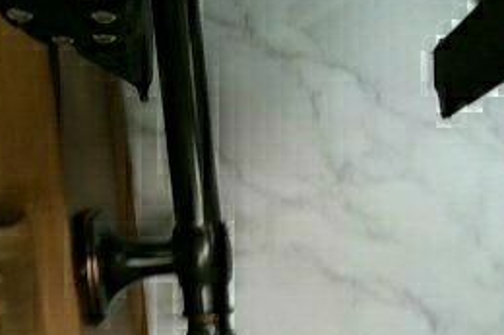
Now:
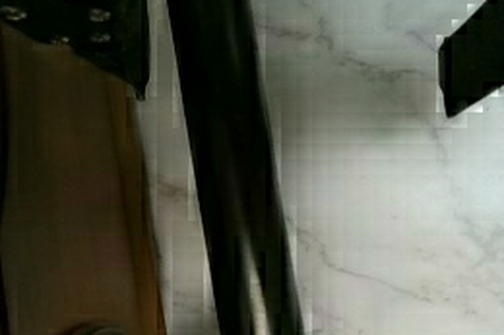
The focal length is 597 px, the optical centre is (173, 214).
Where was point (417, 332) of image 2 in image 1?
[294, 227]
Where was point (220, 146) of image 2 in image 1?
[180, 104]
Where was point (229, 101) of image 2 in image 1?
[187, 78]
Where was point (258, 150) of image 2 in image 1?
[202, 108]
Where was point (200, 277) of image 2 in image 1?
[157, 189]
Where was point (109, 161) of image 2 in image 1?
[102, 107]
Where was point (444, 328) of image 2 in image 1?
[310, 224]
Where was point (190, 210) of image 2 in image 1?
[153, 142]
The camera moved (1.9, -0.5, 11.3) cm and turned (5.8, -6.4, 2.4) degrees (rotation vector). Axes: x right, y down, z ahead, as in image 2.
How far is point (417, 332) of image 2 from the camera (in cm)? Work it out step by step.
In image 1: (294, 227)
Lens distortion: small
With the camera's turn undone = (294, 227) rotated by (-5.8, 6.4, -2.4) degrees = (368, 282)
Shift in y = 282 − 332 = -50 px
Pixels from centre = 282 − 214 = 68 px
Depth = (focal length × move down − pixels from centre × move ahead) / shift = (597 × (-0.5) − 68 × 11.3) / (-50) = (-298.5 − 768.4) / (-50) = -1066.9 / (-50) = 21.3 cm
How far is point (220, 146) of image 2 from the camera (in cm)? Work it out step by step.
In image 1: (180, 104)
Lens distortion: small
With the camera's turn undone = (180, 104) rotated by (-5.8, 6.4, -2.4) degrees = (243, 163)
Shift in x = 243 − 220 = 23 px
Pixels from centre = 243 − 173 = 70 px
Depth = (focal length × move right − pixels from centre × move ahead) / shift = (597 × 1.9 − 70 × 11.3) / 23 = (1134.3 − 791) / 23 = 343.3 / 23 = 14.9 cm
